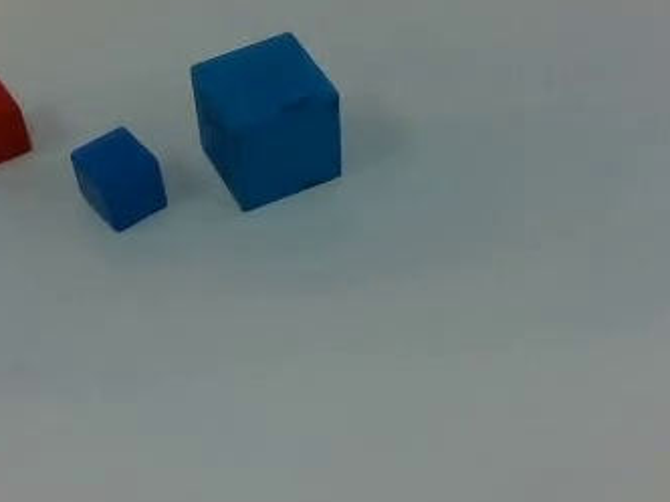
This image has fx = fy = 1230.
Determine the physical width of the small blue block at [118, 178]. Give it in millimetres.
38 millimeters

Tell me how far it is between the bare white table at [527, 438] and the large blue block at [269, 119]. Give it in millimetres.
169 millimeters

